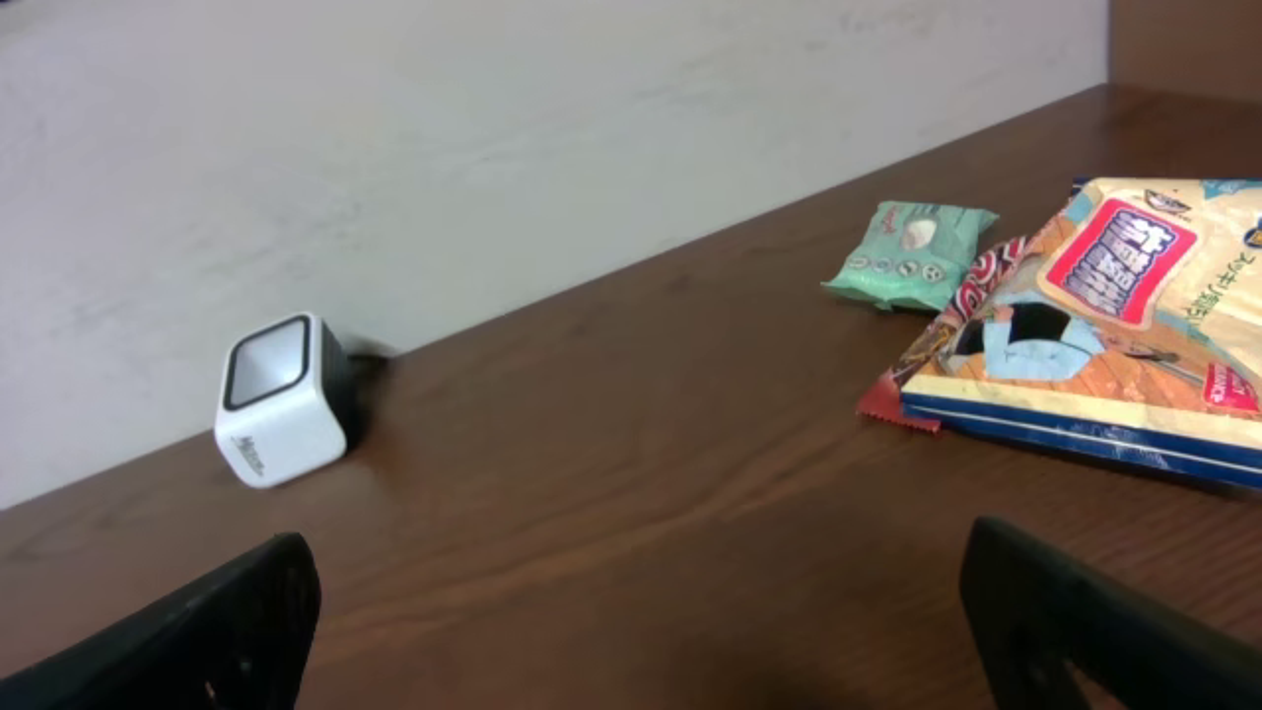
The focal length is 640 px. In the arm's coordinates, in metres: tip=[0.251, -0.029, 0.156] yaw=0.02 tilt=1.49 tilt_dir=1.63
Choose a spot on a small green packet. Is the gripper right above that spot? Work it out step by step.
Small green packet: pixel (908, 249)
Spot straight below the gripper: below the picture
Error right in the picture ≈ 0.147 m
Error up in the picture ≈ 0.330 m
Picture right, in the arm's axes = (cos(yaw), sin(yaw)) = (cos(0.02), sin(0.02)) = (1.000, 0.020)
Picture up, in the arm's axes = (-sin(yaw), cos(yaw)) = (-0.020, 1.000)
Move = error right · picture right + error up · picture up = 0.147 · (1.000, 0.020) + 0.330 · (-0.020, 1.000) = (0.140, 0.333) m
New position = tip + move = (0.251, -0.029) + (0.140, 0.333) = (0.391, 0.304) m
Length of the move = √(0.140² + 0.333²) = 0.361 m
Lined up (within 0.02 m)? 0.361 ≥ 0.02, so no
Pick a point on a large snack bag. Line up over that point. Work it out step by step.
Large snack bag: pixel (1105, 324)
Spot straight below the gripper: below the picture
Error right in the picture ≈ 0.179 m
Error up in the picture ≈ 0.182 m
Picture right, in the arm's axes = (cos(yaw), sin(yaw)) = (cos(0.02), sin(0.02)) = (1.000, 0.020)
Picture up, in the arm's axes = (-sin(yaw), cos(yaw)) = (-0.020, 1.000)
Move = error right · picture right + error up · picture up = 0.179 · (1.000, 0.020) + 0.182 · (-0.020, 1.000) = (0.175, 0.186) m
New position = tip + move = (0.251, -0.029) + (0.175, 0.186) = (0.426, 0.157) m
Length of the move = √(0.175² + 0.186²) = 0.255 m
Lined up to begin with (within 0.02 m)? 0.255 ≥ 0.02, so no
